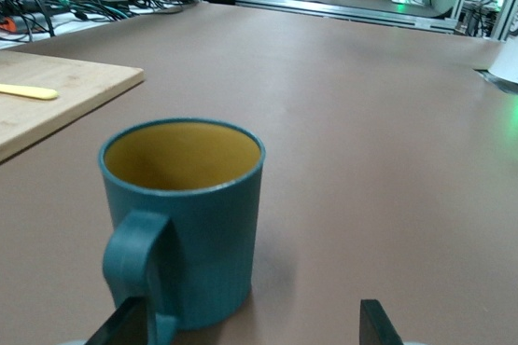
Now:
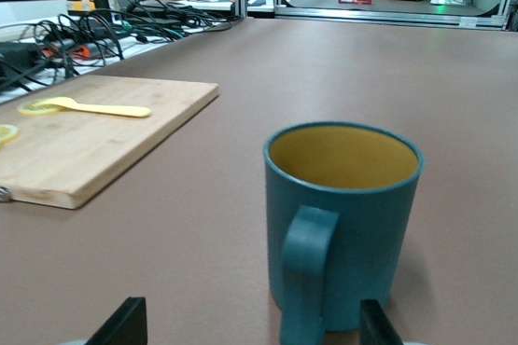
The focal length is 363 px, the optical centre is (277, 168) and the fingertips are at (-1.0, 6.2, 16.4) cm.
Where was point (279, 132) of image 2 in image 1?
[124, 131]
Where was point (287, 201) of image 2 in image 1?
[118, 205]
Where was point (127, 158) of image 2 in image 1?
[16, 142]
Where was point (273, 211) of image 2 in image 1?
[111, 213]
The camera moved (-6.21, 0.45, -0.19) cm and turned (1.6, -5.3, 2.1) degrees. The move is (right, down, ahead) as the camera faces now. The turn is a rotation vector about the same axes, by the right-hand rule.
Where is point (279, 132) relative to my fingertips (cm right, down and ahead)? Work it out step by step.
Match in image 1: (124, 131)
Lens distortion: small
Without the rotation = (124, 131) rotated by (-1.6, 5.3, -2.1) degrees = (161, 147)
Parallax in x = 161 − 279 = -118 px
Pixels from centre = 161 − 277 = -116 px
Depth = (focal length × move right − pixels from centre × move ahead) / parallax = (363 × (-6.21) − (-116) × (-0.19)) / (-118) = (-2254.23 − 22.04) / (-118) = -2276.27 / (-118) = 19.3 cm
Right of the camera = (x − centre x) × depth / focal length = (279 − 277) × 19.3 / 363 = 0.1 cm
Down from the camera = (y − centre y) × depth / focal length = (132 − 168) × 19.3 / 363 = -1.9 cm
From the fingertips = (right, down, depth) − fingertips = (0.1, -1.9, 19.3) − (-1.0, 6.2, 16.4) = (1.1, -8.1, 2.9) cm
Between the fingers? no
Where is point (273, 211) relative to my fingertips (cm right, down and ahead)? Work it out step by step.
Match in image 1: (111, 213)
Lens distortion: small
Without the rotation = (111, 213) rotated by (-1.6, 5.3, -2.1) degrees = (151, 227)
Parallax in x = 151 − 273 = -122 px
Pixels from centre = 151 − 277 = -126 px
Depth = (focal length × move right − pixels from centre × move ahead) / parallax = (363 × (-6.21) − (-126) × (-0.19)) / (-122) = (-2254.23 − 23.94) / (-122) = -2278.17 / (-122) = 18.7 cm
Right of the camera = (x − centre x) × depth / focal length = (273 − 277) × 18.7 / 363 = -0.2 cm
Down from the camera = (y − centre y) × depth / focal length = (211 − 168) × 18.7 / 363 = 2.2 cm
From the fingertips = (right, down, depth) − fingertips = (-0.2, 2.2, 18.7) − (-1.0, 6.2, 16.4) = (0.8, -4.0, 2.3) cm
Between the fingers? no
